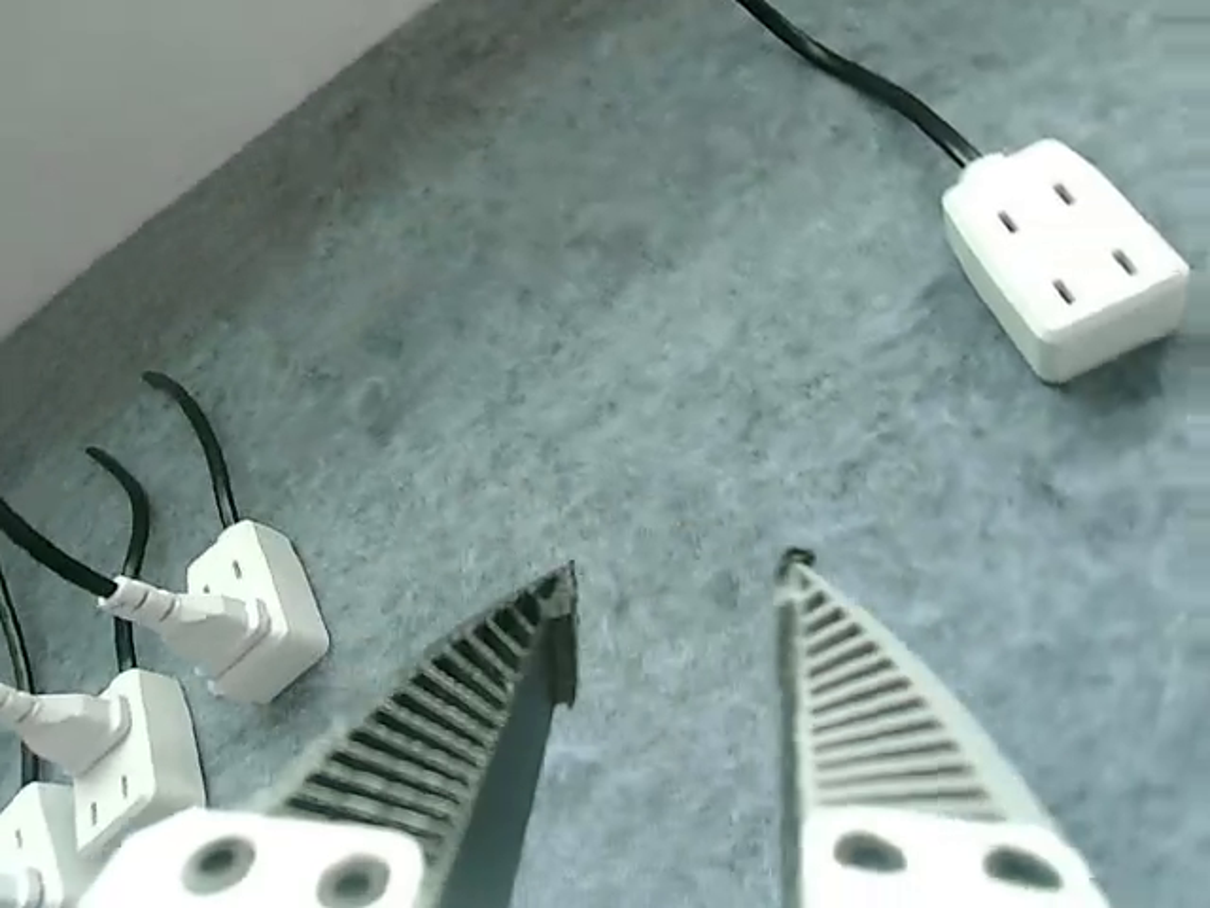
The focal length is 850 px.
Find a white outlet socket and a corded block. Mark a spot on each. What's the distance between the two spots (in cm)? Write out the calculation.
White outlet socket: at (250, 562), depth ≈ 24.9 cm
Corded block: at (1082, 282), depth ≈ 16.8 cm
Gap across the image ≈ 20.7 cm
Depth gap = 24.9 - 16.8 = 8.1 cm
Straight-line distance = √(gap across the image² + depth gap²) = √(20.7² + 8.1²) = 22.2 cm
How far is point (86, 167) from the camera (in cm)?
39.8
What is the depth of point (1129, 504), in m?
0.17
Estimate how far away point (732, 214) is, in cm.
24.6
